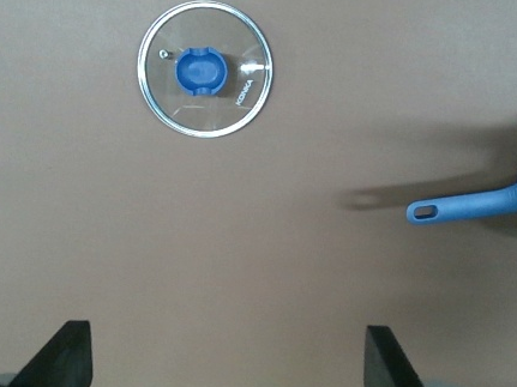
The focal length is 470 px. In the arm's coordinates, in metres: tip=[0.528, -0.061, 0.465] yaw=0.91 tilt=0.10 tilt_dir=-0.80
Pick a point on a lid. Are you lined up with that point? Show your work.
Lid: pixel (205, 68)
Where the gripper would land: (255, 156)
Gap right in the picture ≈ -0.056 m
Gap up in the picture ≈ 0.114 m
Picture right, in the arm's axes = (cos(yaw), sin(yaw)) = (cos(0.91), sin(0.91)) = (0.614, 0.790)
Picture up, in the arm's axes = (-sin(yaw), cos(yaw)) = (-0.790, 0.614)
Move = gap right × picture right + gap up × picture up = -0.056 × (0.614, 0.790) + 0.114 × (-0.790, 0.614) = (-0.124, 0.026) m
Target = tip + move = (0.528, -0.061) + (-0.124, 0.026) = (0.404, -0.035) m
Distance to move = √((-0.124)² + 0.026²) = 0.127 m
Lined up (within 0.02 m)? 0.127 ≥ 0.02, so no
